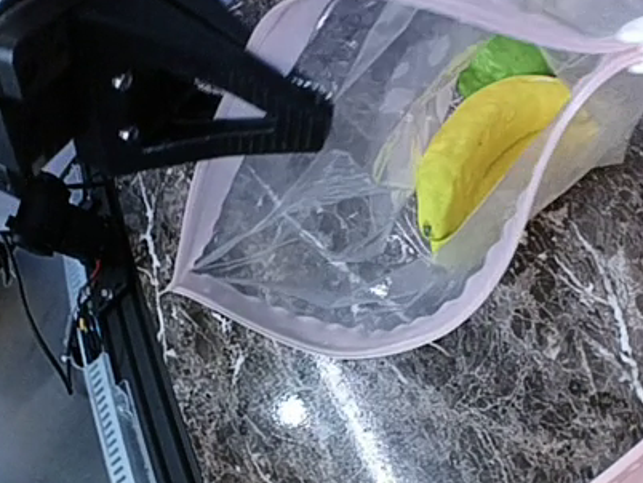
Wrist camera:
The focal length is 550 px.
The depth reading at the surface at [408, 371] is fifteen inches.
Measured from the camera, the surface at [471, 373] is fourteen inches away.
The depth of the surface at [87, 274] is twenty-five inches.
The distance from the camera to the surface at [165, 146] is seven inches.
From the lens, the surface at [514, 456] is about twelve inches away.
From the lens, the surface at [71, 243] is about twenty-three inches away.
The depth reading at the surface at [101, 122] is six inches.
